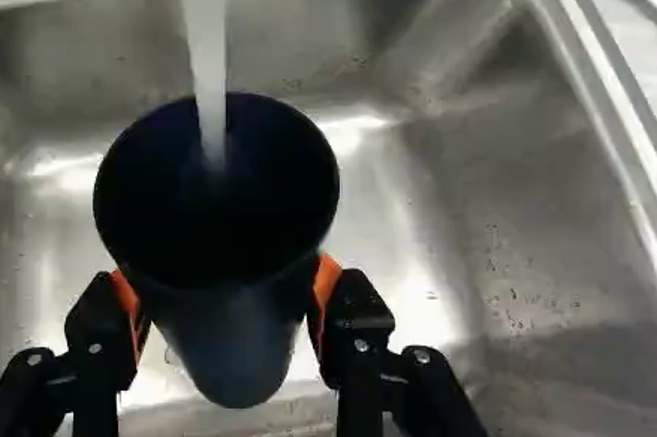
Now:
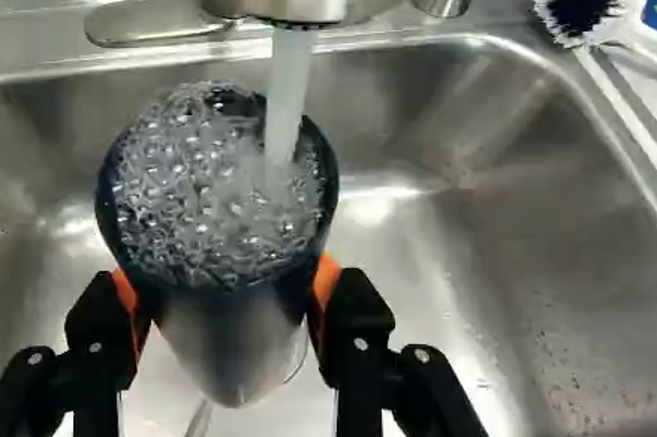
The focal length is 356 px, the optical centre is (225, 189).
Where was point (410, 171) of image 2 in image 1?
[378, 100]
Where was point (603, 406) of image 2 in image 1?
[536, 313]
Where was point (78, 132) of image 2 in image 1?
[33, 70]
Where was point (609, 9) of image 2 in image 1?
out of view
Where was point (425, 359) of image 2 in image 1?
on the gripper
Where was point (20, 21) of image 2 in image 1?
out of view
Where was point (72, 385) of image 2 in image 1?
on the gripper
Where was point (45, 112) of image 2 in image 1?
out of view
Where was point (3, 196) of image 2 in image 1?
out of view
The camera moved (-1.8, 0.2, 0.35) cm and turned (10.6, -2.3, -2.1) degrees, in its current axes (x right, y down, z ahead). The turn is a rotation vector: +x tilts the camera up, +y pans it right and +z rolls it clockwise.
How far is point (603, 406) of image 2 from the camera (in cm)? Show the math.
In image 1: (536, 313)
Lens distortion: too large to triangulate
Depth: about 27.3 cm
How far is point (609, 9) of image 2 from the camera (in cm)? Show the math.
In image 1: out of view, so can't triangulate
Depth: about 26.0 cm
